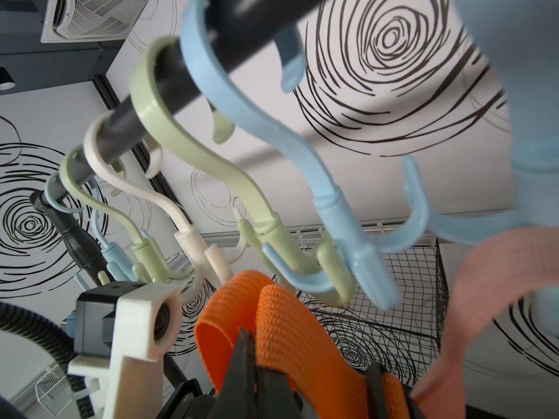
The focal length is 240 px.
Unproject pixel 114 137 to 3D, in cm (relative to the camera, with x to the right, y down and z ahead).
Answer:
(-9.2, -3.7, 12.0)

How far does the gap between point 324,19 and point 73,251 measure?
44.9 cm

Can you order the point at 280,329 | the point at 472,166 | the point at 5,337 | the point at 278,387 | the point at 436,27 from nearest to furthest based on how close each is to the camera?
the point at 278,387 < the point at 280,329 < the point at 436,27 < the point at 472,166 < the point at 5,337

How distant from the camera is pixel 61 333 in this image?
0.12 meters

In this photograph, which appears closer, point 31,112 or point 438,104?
point 438,104

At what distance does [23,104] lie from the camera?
0.49m

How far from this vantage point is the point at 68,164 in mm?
154

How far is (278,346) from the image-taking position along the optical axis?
8.5 centimetres

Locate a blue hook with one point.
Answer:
[362, 254]

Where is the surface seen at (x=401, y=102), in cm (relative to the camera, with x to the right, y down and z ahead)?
(16.5, -13.8, 34.3)

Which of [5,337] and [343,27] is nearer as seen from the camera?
[343,27]

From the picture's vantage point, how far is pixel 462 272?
0.10 metres

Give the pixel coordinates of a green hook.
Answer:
(337, 286)

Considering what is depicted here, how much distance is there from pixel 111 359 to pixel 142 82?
0.408ft

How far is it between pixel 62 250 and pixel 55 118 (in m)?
0.31

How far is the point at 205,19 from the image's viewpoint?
65 mm

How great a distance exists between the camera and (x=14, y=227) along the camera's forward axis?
459mm

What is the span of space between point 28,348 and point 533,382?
99.3cm

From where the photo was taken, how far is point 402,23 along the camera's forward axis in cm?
30.1
